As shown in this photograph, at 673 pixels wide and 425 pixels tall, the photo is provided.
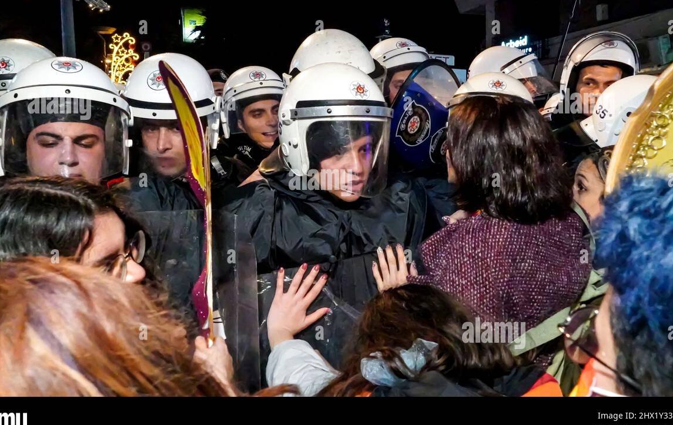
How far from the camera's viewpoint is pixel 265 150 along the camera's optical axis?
12.9 ft

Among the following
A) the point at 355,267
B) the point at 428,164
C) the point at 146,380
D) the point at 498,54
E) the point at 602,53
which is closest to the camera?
the point at 146,380

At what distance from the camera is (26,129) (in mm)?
2238

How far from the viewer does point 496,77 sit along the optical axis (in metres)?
3.08

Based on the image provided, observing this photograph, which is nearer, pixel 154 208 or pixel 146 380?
pixel 146 380

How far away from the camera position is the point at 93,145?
229 cm

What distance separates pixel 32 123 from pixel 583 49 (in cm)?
357

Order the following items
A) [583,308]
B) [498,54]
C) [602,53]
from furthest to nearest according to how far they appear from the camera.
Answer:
[498,54]
[602,53]
[583,308]

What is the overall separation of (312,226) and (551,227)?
0.93 m

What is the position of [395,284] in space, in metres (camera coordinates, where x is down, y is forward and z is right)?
(0.27, 2.17, 0.22)

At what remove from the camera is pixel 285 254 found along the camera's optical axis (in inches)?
91.5

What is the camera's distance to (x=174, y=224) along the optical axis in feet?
5.80

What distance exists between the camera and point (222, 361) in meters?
1.54

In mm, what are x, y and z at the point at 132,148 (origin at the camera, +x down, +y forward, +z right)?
(-344, 3103, -1096)

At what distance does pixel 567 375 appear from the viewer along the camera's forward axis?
160cm

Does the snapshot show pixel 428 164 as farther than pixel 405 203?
Yes

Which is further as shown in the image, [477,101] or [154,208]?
[154,208]

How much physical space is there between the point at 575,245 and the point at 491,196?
1.01 feet

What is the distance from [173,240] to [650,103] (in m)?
1.32

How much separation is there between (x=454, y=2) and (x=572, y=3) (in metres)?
2.38

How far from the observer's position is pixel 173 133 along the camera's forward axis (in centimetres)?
290

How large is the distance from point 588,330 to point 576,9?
394 inches

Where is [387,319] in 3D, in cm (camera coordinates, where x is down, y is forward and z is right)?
(27, 147, 13)
